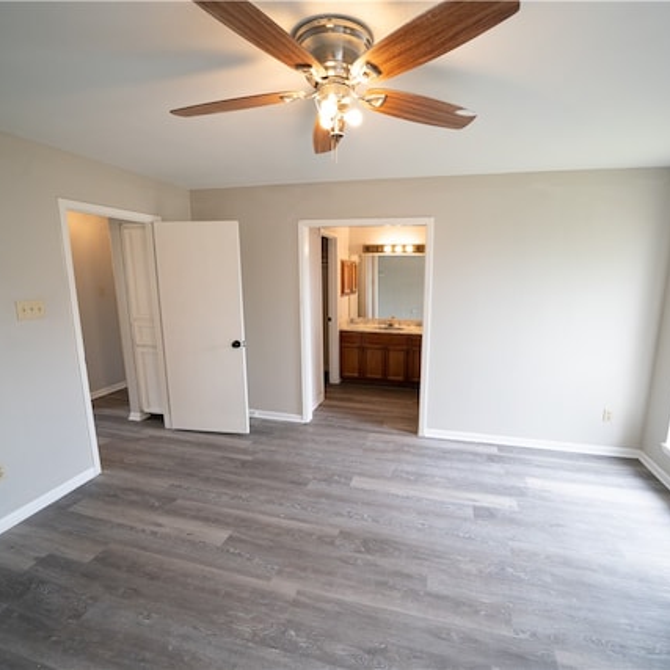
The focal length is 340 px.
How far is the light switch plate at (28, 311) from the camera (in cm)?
218.5
